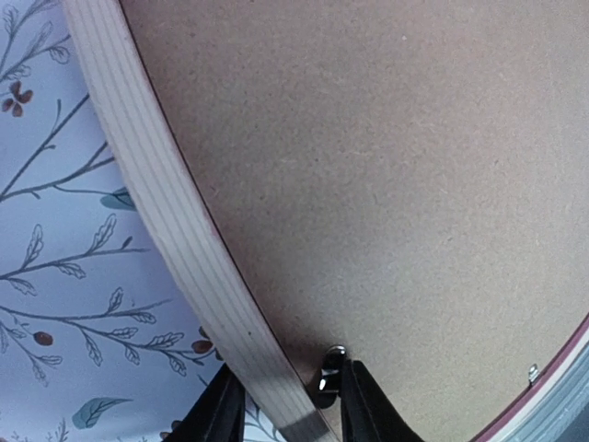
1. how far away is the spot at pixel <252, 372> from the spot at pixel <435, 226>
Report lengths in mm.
76 mm.
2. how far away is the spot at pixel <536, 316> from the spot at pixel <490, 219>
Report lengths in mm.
69 mm.
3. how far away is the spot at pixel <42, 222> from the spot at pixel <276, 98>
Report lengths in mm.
81 mm.
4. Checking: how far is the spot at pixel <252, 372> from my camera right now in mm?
81 mm.
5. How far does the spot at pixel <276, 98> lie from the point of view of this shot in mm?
84 mm.
